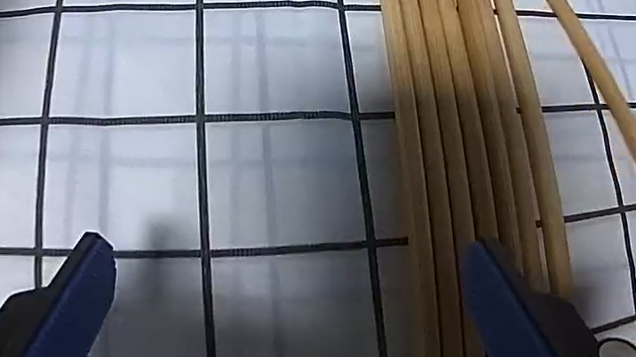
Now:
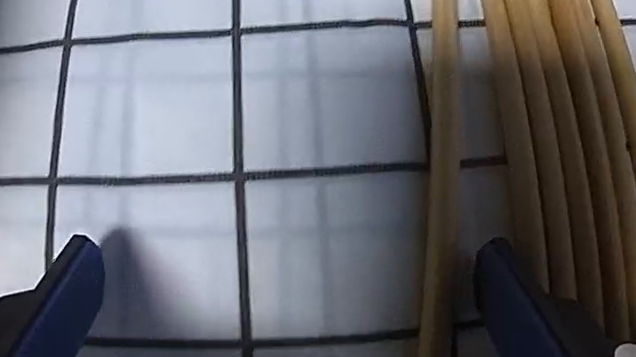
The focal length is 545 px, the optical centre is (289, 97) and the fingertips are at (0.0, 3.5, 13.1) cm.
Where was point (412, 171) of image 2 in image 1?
[338, 118]
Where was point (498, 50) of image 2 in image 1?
[410, 31]
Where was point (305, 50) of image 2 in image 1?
[255, 23]
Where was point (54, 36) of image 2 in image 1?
[46, 4]
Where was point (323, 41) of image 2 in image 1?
[270, 16]
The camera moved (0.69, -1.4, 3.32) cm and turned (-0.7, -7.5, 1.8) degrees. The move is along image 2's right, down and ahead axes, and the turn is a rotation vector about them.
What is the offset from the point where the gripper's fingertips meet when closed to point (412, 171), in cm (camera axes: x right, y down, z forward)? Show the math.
In image 1: (338, 118)
Lens distortion: small
With the camera's turn undone = (338, 118) rotated by (0.7, 7.5, -1.8) degrees = (412, 109)
Parallax in y = 109 - 171 = -62 px
Pixels from centre = 109 - 97 = 12 px
Depth = (focal length · move down - pixels from centre · move ahead) / parallax = (545 · (-1.4) - 12 · 3.32) / (-62) = (-763 - 39.84) / (-62) = -802.84 / (-62) = 12.9 cm
Right of the camera = (x - centre x) · depth / focal length = (412 - 289) · 12.9 / 545 = 2.9 cm
Down from the camera = (y - centre y) · depth / focal length = (171 - 97) · 12.9 / 545 = 1.8 cm
Offset = (right, down, depth) - fingertips = (2.9, 1.8, 12.9) - (0.0, 3.5, 13.1) = (2.9, -1.7, -0.2) cm
Is that point where the fingertips would close? maybe
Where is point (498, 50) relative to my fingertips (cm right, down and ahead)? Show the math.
In image 1: (410, 31)
Lens distortion: small
With the camera's turn undone = (410, 31) rotated by (0.7, 7.5, -1.8) degrees = (485, 16)
Parallax in y = 16 - 50 = -34 px
Pixels from centre = 16 - 97 = -81 px
Depth = (focal length · move down - pixels from centre · move ahead) / parallax = (545 · (-1.4) - (-81) · 3.32) / (-34) = (-763 - (-268.92)) / (-34) = -494.08 / (-34) = 14.5 cm
Right of the camera ≈ 5.9 cm
Down from the camera ≈ -1.3 cm
Offset = (right, down, depth) - fingertips = (5.9, -1.3, 14.5) - (0.0, 3.5, 13.1) = (5.9, -4.8, 1.4) cm
Is that point where the fingertips would close? no
